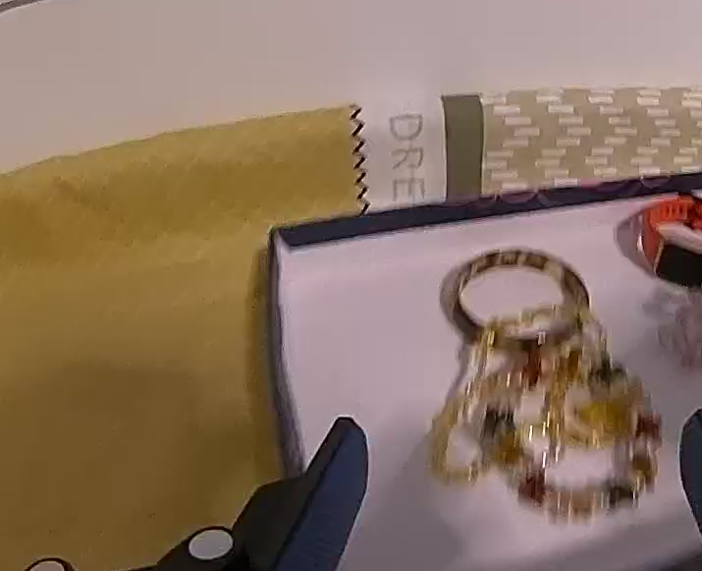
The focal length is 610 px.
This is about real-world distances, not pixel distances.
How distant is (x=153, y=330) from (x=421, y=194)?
0.562 ft

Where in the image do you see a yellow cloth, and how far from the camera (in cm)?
(29, 382), 26.4 cm

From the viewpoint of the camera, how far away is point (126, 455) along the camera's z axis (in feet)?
0.752

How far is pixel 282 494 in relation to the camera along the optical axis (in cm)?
9.6

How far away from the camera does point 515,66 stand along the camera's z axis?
1.099ft

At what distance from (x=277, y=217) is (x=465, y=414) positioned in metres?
0.176

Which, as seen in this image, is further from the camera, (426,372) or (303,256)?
(303,256)

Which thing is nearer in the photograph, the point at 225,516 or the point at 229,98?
the point at 225,516

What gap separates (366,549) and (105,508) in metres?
0.104

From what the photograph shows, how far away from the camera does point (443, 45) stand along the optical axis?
1.063 feet

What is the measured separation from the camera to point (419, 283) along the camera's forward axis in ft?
0.901

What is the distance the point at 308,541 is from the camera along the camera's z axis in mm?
90

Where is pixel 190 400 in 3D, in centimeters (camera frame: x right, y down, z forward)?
(-7.0, 4.7, 24.8)

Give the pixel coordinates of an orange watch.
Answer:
(699, 233)

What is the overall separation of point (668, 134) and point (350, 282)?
234 mm

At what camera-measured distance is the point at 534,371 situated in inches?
8.80

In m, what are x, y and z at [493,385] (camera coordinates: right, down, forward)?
(0.054, 0.039, 0.225)

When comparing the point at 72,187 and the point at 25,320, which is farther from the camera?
the point at 72,187

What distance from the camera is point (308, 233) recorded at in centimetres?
27.7
